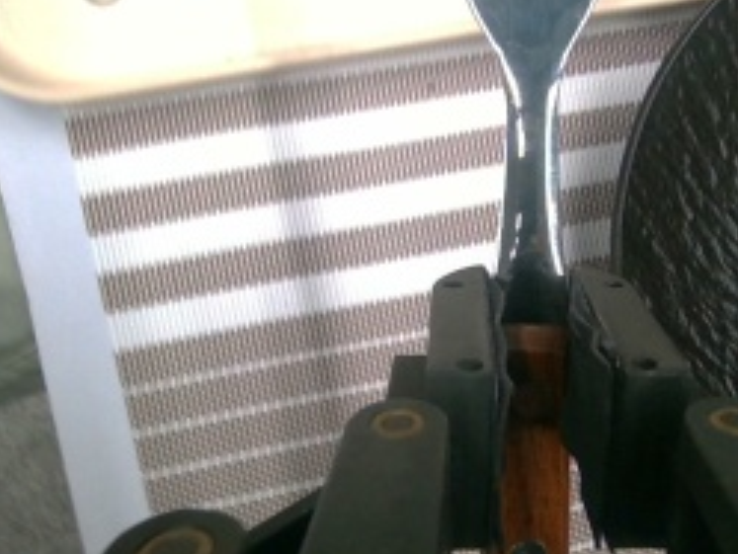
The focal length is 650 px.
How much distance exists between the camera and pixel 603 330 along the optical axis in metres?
0.08

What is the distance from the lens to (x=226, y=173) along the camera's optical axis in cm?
19.6

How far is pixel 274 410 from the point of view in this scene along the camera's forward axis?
199 mm

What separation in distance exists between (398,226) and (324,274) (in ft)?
0.09

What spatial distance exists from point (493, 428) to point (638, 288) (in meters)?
0.12

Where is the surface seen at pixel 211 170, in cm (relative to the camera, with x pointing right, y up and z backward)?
(-4.4, 3.1, -19.6)

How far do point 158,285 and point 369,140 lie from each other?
0.07 meters

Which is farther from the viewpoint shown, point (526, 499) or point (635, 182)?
point (635, 182)

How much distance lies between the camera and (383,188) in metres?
0.19

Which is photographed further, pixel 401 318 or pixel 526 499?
pixel 401 318

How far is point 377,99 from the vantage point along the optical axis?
0.633ft

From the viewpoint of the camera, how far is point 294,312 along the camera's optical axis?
0.646ft

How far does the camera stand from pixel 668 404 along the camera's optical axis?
6.9 cm

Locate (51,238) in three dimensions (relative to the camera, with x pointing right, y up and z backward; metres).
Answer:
(-0.089, 0.011, -0.199)

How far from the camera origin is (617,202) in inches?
6.69

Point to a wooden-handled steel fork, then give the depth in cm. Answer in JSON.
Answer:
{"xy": [526, 13], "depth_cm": 9.0}

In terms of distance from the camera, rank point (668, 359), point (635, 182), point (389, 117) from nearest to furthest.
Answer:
point (668, 359) → point (635, 182) → point (389, 117)

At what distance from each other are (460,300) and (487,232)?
0.11 meters
